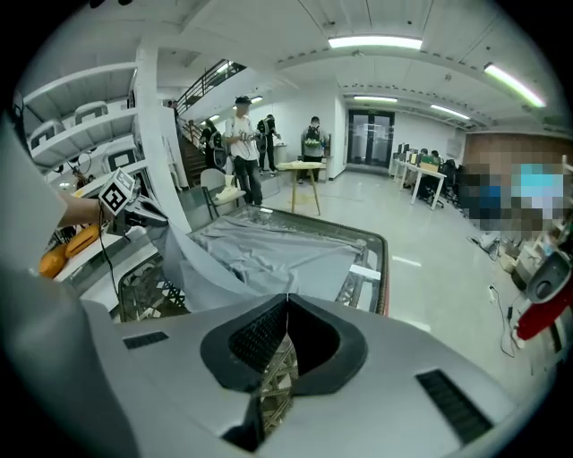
[request] Which is nearer in depth, the cloth at (254, 250) or pixel (372, 182)?
a) the cloth at (254, 250) b) pixel (372, 182)
[reply] a) the cloth at (254, 250)
[request] Which is nearer in depth, pixel (306, 208) or pixel (299, 142)?
a) pixel (299, 142) b) pixel (306, 208)
[reply] b) pixel (306, 208)
[request] Which is nearer in depth, pixel (195, 233) or pixel (362, 258)?
a) pixel (362, 258) b) pixel (195, 233)
[reply] a) pixel (362, 258)
[request] Which is nearer in depth, pixel (190, 171) or pixel (284, 200)?
a) pixel (284, 200) b) pixel (190, 171)
[reply] a) pixel (284, 200)
[request] Could you tell me how far apart pixel (284, 200) and pixel (299, 142) really are?
a) 1.17 metres b) 2.26 metres
[reply] b) 2.26 metres
